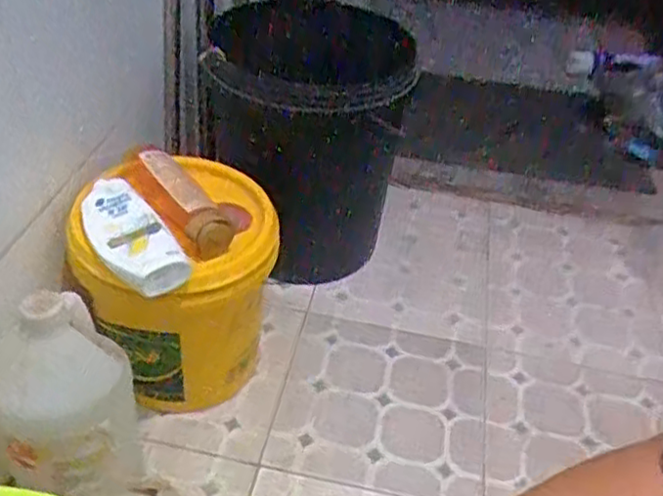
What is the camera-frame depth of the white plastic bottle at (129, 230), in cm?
79.9
